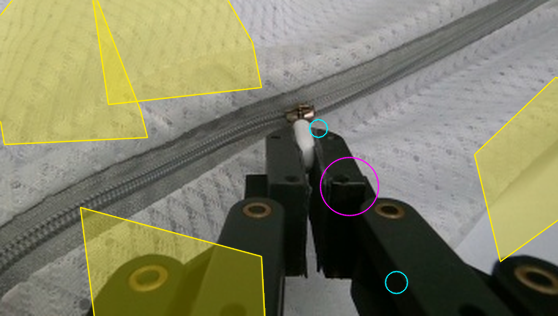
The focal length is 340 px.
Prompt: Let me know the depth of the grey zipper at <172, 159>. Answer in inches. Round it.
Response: 4in

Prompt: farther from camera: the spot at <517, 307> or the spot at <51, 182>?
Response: The spot at <51, 182>

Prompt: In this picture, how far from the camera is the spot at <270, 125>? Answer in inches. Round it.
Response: 5in

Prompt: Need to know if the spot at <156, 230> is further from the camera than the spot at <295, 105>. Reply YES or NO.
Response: NO

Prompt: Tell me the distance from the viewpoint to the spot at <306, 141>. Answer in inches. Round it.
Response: 4in

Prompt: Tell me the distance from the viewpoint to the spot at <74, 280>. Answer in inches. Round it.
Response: 4in

